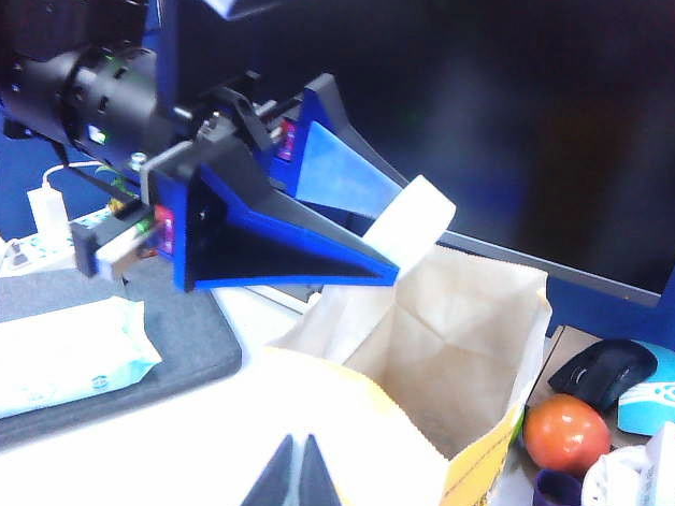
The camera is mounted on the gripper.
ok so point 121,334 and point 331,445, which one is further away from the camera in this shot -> I'd go with point 121,334.
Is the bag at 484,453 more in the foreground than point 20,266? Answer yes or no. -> yes
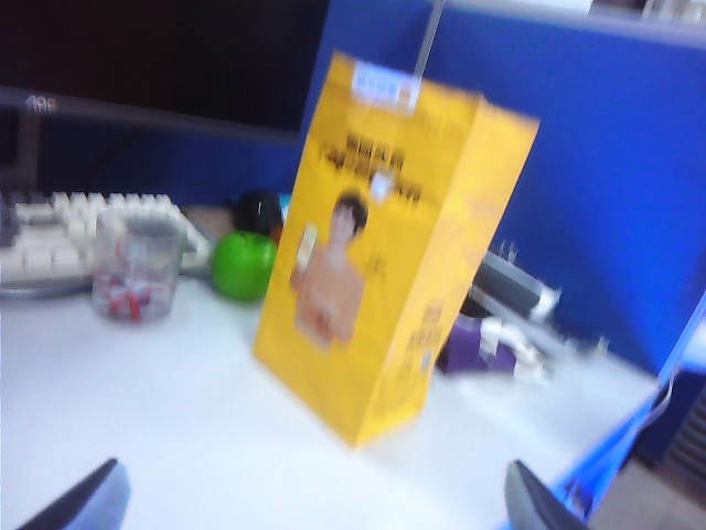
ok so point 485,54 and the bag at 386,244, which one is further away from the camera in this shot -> I'd go with point 485,54.
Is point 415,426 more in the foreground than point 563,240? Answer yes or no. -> yes
